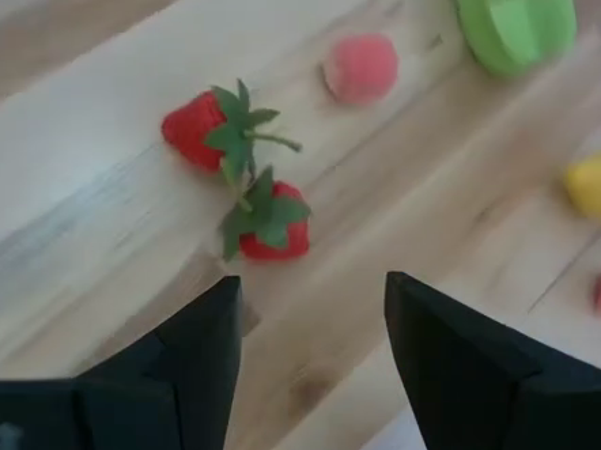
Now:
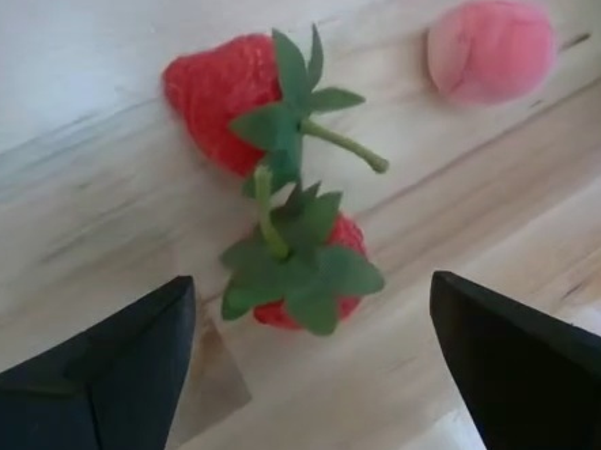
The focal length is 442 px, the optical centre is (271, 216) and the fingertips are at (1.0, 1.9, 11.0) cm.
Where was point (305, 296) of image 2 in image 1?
[267, 228]
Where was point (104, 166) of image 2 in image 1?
[137, 188]
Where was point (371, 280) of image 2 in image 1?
[304, 212]
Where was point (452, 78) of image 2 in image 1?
[341, 89]
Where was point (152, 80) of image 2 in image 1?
[155, 131]
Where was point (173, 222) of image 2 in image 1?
[186, 213]
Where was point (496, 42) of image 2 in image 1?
[357, 63]
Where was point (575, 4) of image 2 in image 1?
[424, 21]
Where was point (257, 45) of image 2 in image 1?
[208, 97]
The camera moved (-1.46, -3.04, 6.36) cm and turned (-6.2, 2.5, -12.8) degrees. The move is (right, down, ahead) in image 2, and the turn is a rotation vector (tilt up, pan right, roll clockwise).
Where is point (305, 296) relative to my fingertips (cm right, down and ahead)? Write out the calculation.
Match in image 1: (267, 228)
Lens distortion: small
With the camera's turn undone = (267, 228) rotated by (6.2, -2.5, 12.8) degrees = (251, 177)
Shift in y = 177 - 296 = -119 px
Pixels from centre = 177 - 216 = -39 px
Depth = (focal length * move down - pixels from centre * move ahead) / shift = (442 * (-3.04) - (-39) * 6.36) / (-119) = (-1343.68 - (-248.04)) / (-119) = -1095.64 / (-119) = 9.2 cm
Right of the camera = (x - centre x) * depth / focal length = (305 - 271) * 9.2 / 442 = 0.7 cm
Down from the camera = (y - centre y) * depth / focal length = (296 - 216) * 9.2 / 442 = 1.7 cm
Offset = (right, down, depth) - fingertips = (0.7, 1.7, 9.2) - (1.0, 1.9, 11.0) = (-0.3, -0.2, -1.8) cm
Between the fingers? yes
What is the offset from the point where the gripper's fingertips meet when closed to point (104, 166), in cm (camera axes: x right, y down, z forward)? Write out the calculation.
Match in image 1: (137, 188)
Lens distortion: small
With the camera's turn undone = (137, 188) rotated by (6.2, -2.5, 12.8) degrees = (129, 107)
Shift in y = 107 - 166 = -59 px
Pixels from centre = 107 - 216 = -109 px
Depth = (focal length * move down - pixels from centre * move ahead) / shift = (442 * (-3.04) - (-109) * 6.36) / (-59) = (-1343.68 - (-693.24)) / (-59) = -650.44 / (-59) = 11.0 cm
Right of the camera = (x - centre x) * depth / focal length = (104 - 271) * 11.0 / 442 = -4.2 cm
Down from the camera = (y - centre y) * depth / focal length = (166 - 216) * 11.0 / 442 = -1.2 cm
Offset = (right, down, depth) - fingertips = (-4.2, -1.2, 11.0) - (1.0, 1.9, 11.0) = (-5.2, -3.1, 0.0) cm
Between the fingers? no
